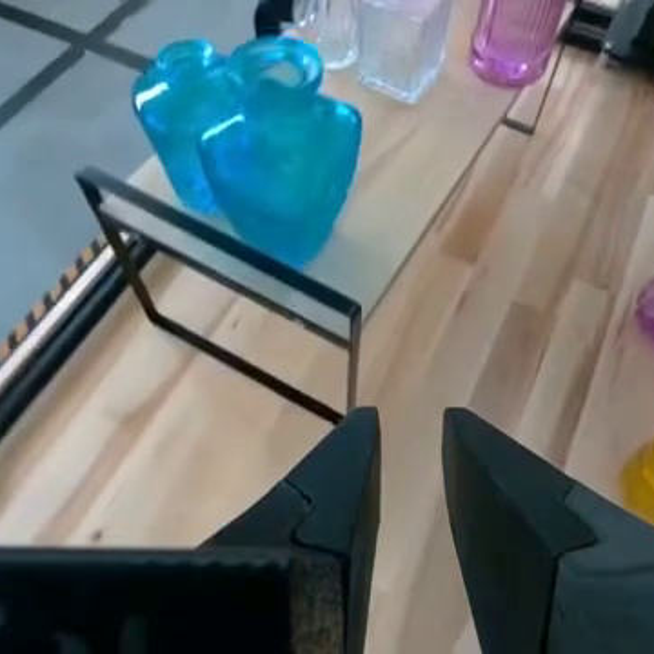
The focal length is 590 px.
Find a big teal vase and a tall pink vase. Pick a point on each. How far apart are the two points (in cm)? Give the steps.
Big teal vase: at (255, 138), depth ≈ 28.9 cm
Tall pink vase: at (513, 44), depth ≈ 44.2 cm
Offset across the image ≈ 20.6 cm
Depth offset = 44.2 - 28.9 = 15.3 cm
Distance = √(offset across the image² + depth offset²) = √(20.6² + 15.3²) = 25.7 cm
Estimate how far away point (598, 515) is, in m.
0.066
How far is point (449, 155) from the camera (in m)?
0.425
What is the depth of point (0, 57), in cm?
196.0
